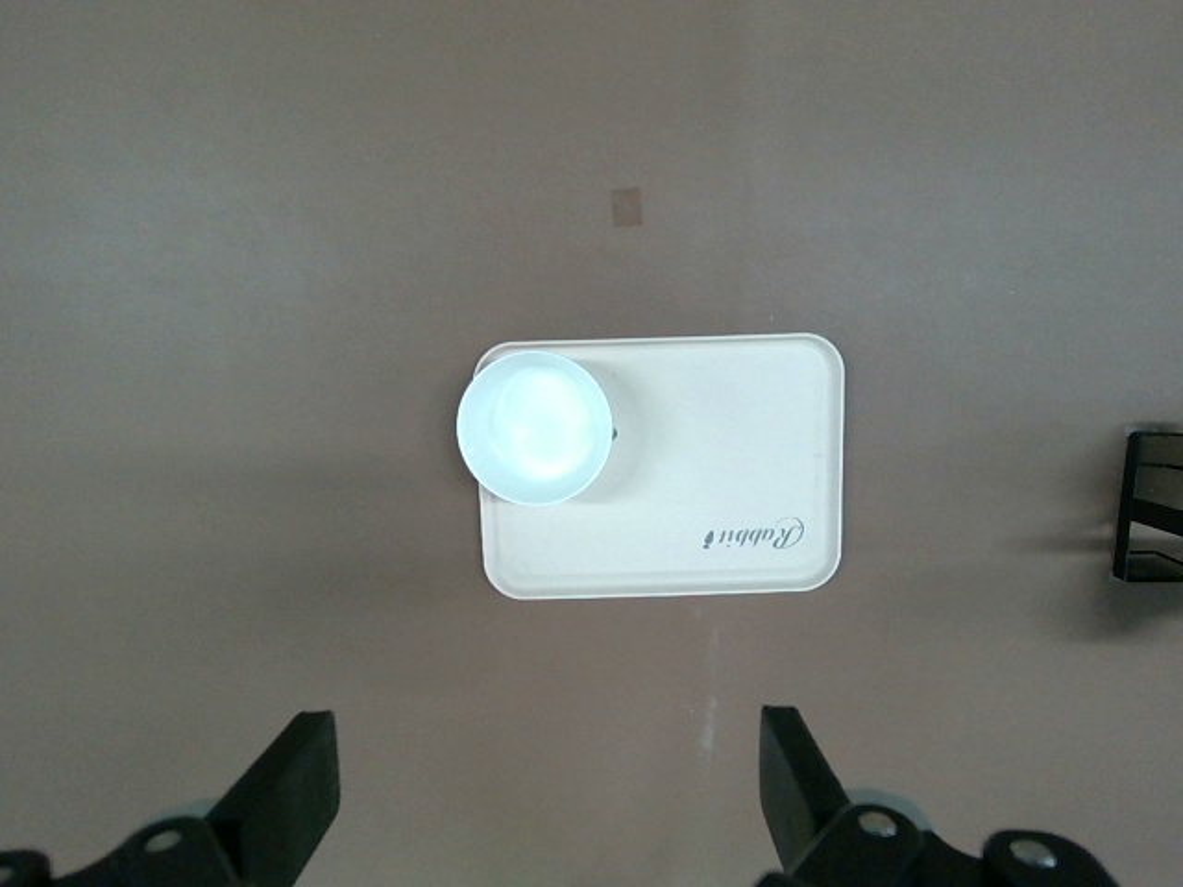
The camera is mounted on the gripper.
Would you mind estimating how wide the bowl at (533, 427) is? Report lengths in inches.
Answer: 4.7 inches
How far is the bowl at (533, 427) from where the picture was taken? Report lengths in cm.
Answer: 58.2 centimeters
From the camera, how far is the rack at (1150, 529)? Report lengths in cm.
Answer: 61.1 centimeters
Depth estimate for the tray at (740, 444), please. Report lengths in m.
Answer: 0.604 meters
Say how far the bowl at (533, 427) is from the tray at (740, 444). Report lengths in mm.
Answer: 174 millimeters
